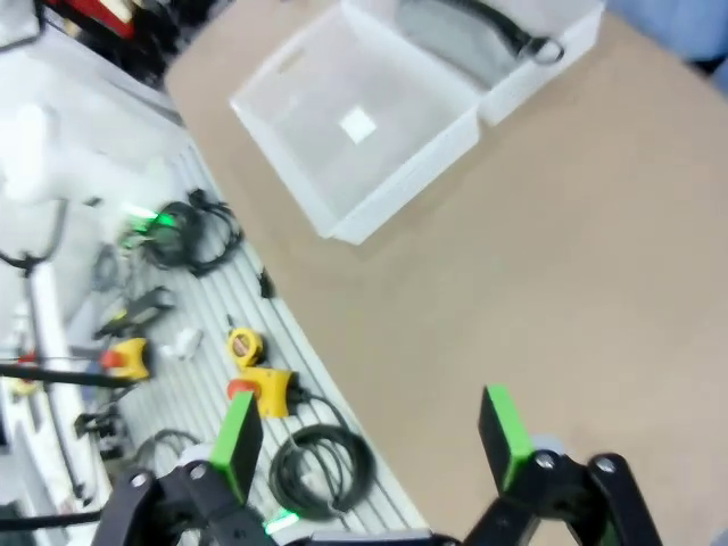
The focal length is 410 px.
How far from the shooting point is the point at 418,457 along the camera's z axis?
0.41m

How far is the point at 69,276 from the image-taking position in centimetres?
185.9

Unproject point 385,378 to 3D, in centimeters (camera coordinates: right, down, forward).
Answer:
(2.2, 10.6, 43.9)

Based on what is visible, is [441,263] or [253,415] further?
[441,263]

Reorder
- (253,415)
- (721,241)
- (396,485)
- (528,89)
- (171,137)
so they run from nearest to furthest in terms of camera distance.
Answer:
(253,415), (721,241), (528,89), (396,485), (171,137)

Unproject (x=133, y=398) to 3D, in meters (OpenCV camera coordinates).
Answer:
(-0.514, 0.264, 0.799)

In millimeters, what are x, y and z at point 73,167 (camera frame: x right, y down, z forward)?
(-557, -216, 634)

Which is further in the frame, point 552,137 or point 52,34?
point 52,34

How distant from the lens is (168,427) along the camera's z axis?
2.433 ft

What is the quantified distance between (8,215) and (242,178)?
4.856 ft

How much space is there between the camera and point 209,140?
64.7cm

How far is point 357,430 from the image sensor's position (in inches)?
22.79

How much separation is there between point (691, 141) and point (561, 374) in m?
0.30

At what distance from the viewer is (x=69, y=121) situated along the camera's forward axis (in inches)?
53.85

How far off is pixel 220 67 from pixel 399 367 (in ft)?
2.12

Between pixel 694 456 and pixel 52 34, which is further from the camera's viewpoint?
pixel 52 34

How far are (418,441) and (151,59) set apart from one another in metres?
2.23

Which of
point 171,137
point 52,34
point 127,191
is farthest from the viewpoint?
point 171,137

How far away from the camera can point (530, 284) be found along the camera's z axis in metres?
0.39

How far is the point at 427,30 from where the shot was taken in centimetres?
48.9

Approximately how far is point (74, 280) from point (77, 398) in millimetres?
1478

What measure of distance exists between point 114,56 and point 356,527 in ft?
7.76

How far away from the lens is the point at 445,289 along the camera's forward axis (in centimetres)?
43.1
